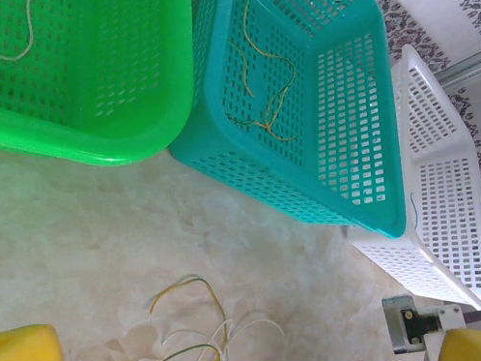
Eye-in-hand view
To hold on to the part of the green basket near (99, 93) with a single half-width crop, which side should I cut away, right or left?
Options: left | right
right
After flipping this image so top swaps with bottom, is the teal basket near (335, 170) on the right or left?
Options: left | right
right
